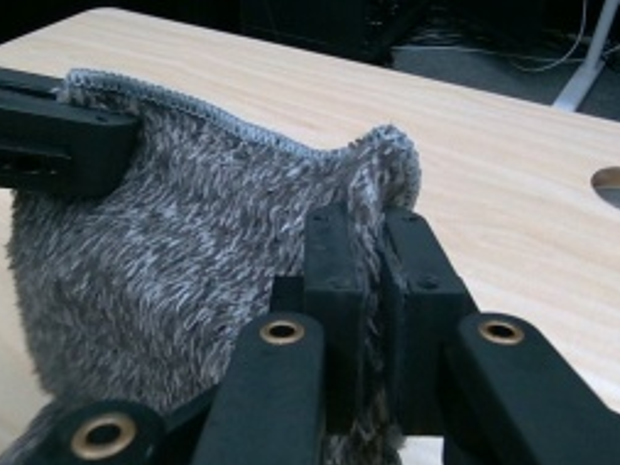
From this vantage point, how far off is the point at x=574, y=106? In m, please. approximately 1.609 meters
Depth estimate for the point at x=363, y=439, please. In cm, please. approximately 8.5 centimeters
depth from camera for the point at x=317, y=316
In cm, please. approximately 7.2 centimeters
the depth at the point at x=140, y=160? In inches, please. approximately 5.4 inches
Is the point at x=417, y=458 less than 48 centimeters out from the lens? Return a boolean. true
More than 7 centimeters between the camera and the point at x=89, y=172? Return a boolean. true
